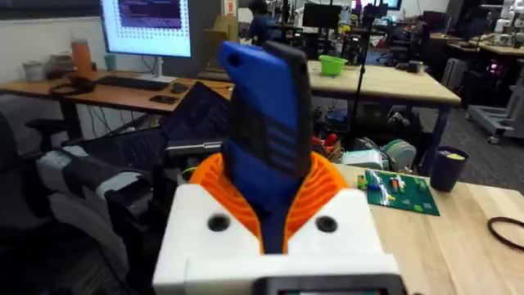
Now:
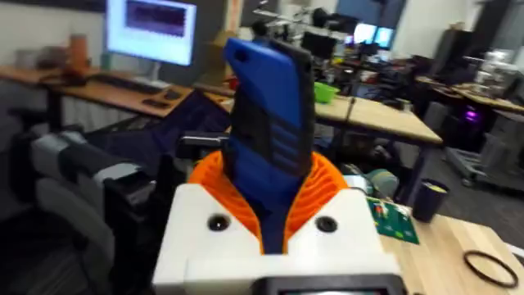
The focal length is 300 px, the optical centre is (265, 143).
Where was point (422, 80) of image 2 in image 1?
[437, 37]
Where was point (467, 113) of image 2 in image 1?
[489, 66]
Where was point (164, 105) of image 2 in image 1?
[172, 99]
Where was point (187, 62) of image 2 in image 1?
[189, 53]
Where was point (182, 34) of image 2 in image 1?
[178, 26]
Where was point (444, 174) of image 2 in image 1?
[469, 133]
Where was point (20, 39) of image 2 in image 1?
[26, 53]
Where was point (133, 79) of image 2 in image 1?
[138, 77]
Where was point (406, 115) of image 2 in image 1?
[421, 78]
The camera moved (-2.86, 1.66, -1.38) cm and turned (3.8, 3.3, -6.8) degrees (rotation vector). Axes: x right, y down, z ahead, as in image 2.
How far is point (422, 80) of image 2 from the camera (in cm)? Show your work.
Match in image 1: (437, 37)
Lens distortion: small
Corrected for the turn = (437, 37) rotated by (-3.8, -3.3, 6.8) degrees = (421, 81)
Shift in x = 421 - 422 = -1 px, too small to triangulate
Depth ~ 507.5 cm
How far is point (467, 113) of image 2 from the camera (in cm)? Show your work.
Match in image 1: (489, 66)
Lens distortion: small
Corrected for the turn = (489, 66) rotated by (-3.8, -3.3, 6.8) degrees = (467, 114)
Shift in y = 114 - 113 = 1 px, too small to triangulate
Depth ~ 414.2 cm
